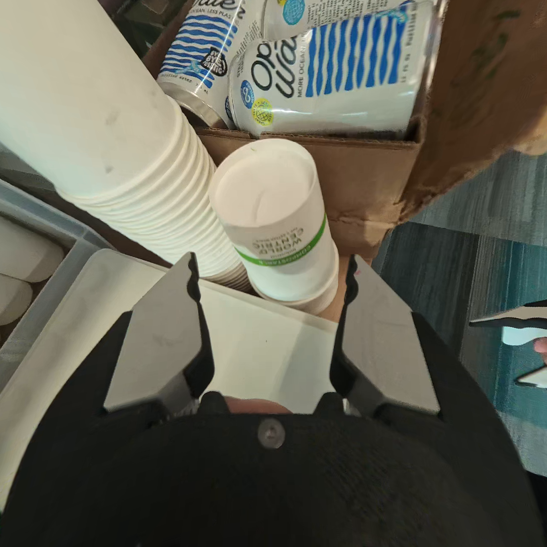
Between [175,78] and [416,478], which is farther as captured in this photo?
[175,78]

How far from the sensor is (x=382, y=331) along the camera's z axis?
79 mm

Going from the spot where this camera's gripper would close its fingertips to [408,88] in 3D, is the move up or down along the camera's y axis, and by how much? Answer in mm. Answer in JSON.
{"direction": "up", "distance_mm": 83}

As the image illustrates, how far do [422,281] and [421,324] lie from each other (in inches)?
59.29

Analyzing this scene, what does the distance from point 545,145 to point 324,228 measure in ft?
0.351

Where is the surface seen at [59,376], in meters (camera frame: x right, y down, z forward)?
(-0.210, 0.101, 0.225)

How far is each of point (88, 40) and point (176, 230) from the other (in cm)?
9.5

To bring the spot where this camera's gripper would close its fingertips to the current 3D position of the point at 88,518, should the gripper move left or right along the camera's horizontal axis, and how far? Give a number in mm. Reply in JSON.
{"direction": "left", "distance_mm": 31}

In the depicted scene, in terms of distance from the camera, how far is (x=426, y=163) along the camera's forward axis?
18.5 centimetres

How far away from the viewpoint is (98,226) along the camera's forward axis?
31.9 cm

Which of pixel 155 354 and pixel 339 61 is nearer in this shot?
pixel 155 354

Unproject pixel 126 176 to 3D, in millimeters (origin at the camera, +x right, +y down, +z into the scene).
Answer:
(-77, -51, 121)

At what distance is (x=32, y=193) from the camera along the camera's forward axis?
291 millimetres

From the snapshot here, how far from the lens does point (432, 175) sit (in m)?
0.170

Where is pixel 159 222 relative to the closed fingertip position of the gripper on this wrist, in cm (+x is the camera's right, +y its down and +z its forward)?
(-7.5, -1.9, -0.1)

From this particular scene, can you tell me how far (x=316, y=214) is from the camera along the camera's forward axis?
0.442 feet

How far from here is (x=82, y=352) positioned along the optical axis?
0.230 meters

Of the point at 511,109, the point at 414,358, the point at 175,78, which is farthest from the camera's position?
the point at 175,78

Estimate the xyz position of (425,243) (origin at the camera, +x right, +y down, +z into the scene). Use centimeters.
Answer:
(93.7, -18.6, 141.8)

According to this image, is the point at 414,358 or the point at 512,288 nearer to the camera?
the point at 414,358

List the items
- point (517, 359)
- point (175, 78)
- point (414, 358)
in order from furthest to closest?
point (517, 359), point (175, 78), point (414, 358)

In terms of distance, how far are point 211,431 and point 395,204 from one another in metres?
0.189

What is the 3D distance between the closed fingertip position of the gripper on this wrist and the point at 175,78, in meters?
0.140

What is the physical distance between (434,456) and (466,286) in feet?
5.294

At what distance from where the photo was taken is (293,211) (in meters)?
0.120

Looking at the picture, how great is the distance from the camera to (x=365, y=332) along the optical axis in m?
0.079

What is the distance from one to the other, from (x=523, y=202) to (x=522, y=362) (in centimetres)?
94.7
